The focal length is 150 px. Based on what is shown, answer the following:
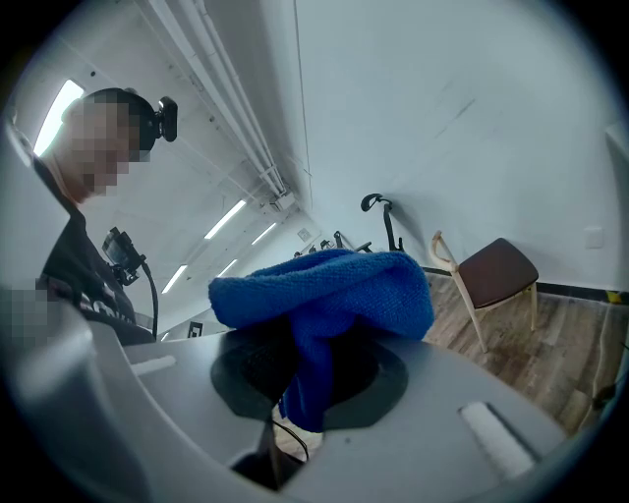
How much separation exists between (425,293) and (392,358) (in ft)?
0.147

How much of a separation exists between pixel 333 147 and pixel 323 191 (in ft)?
3.784

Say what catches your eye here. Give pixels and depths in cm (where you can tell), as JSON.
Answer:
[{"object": "cloth", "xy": [324, 296], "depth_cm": 7.8}, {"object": "chair", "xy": [486, 276]}]

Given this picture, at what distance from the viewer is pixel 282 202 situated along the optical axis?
13.553 ft

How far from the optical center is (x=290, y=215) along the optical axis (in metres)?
5.576

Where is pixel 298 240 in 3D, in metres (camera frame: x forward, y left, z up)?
(5.541, 0.627, 0.283)

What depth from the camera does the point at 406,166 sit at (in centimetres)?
83.4

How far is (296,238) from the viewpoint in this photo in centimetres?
554.9

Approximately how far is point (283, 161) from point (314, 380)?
3.622 metres

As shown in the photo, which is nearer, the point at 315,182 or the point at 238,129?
the point at 238,129

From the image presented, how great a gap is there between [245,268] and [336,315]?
5941mm

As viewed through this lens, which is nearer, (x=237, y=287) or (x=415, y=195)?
(x=237, y=287)

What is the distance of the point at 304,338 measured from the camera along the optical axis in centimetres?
7.9

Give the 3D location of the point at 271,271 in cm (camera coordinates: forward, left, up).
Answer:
(9.7, 2.9, -1.6)

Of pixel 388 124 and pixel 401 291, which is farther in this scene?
pixel 388 124

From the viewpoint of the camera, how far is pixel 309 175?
8.153 ft

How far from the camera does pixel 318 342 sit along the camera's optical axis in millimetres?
81

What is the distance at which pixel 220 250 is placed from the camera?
4340 millimetres
